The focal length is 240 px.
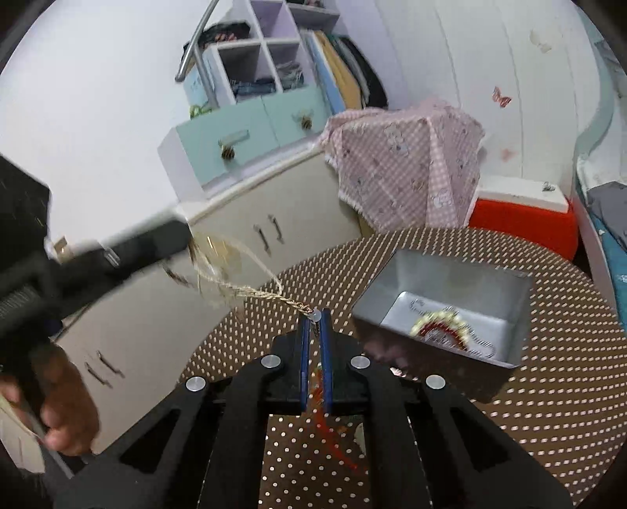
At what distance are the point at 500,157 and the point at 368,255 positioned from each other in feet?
4.517

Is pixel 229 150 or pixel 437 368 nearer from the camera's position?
pixel 437 368

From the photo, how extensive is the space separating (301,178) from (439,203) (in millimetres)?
525

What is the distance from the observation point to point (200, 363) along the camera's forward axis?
0.269 m

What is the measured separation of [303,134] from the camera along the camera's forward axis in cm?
98.9

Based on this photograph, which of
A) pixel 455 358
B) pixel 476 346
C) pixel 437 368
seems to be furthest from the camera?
pixel 476 346

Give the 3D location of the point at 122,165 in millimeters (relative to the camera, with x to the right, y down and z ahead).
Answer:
(-864, -411, 795)

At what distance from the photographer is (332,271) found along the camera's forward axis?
1.148 ft

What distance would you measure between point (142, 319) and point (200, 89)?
0.931 m

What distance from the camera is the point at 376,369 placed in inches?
2.80

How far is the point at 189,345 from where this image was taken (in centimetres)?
71.2

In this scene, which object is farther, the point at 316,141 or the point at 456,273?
the point at 316,141

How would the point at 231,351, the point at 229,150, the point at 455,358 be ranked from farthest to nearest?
the point at 229,150, the point at 231,351, the point at 455,358

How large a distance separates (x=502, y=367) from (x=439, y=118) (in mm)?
947

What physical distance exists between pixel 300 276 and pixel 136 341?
0.613m

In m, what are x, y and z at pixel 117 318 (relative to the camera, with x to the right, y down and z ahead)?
(-0.570, 0.185, 0.526)

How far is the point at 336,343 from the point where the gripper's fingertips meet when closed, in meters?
0.041

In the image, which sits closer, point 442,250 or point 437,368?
point 437,368

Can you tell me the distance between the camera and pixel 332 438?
0.161 metres

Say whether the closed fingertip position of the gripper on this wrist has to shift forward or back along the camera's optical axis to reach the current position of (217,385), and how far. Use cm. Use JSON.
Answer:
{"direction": "back", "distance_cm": 6.0}

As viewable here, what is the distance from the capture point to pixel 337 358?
0.266 ft

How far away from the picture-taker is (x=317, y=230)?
1.026 meters

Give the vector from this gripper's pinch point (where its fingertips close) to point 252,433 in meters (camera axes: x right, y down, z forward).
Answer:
(-0.016, 0.007, -0.083)

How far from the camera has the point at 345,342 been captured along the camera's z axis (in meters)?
0.090

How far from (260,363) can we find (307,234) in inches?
36.37

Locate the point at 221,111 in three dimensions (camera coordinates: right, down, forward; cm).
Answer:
(-32.3, -51.2, 71.0)

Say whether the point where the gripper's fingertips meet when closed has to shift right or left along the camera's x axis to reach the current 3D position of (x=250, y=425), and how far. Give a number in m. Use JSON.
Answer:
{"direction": "left", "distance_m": 0.017}
